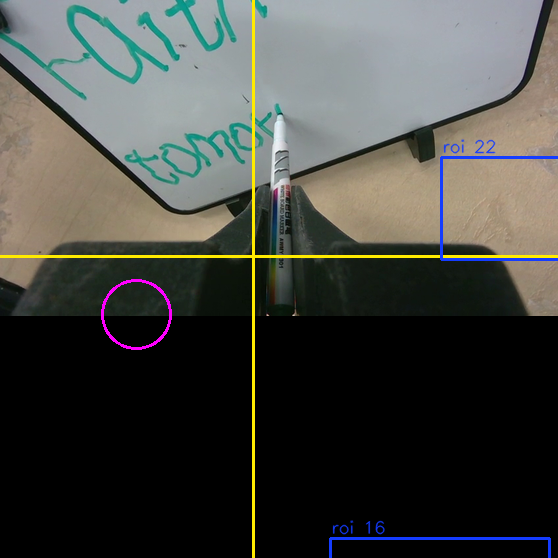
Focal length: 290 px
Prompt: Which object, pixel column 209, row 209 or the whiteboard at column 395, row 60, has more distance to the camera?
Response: Pixel column 209, row 209

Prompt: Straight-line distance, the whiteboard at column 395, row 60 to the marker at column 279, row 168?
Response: ~10.1 cm

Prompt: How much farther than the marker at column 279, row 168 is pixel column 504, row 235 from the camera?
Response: ~6.3 cm

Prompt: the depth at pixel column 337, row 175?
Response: ~25.5 cm

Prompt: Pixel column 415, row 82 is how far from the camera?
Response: ~19.1 cm

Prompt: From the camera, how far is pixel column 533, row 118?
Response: ~23.0 cm

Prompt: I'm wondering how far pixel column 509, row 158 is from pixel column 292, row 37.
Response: ~20.2 cm

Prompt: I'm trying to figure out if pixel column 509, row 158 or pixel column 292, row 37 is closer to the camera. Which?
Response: Pixel column 292, row 37

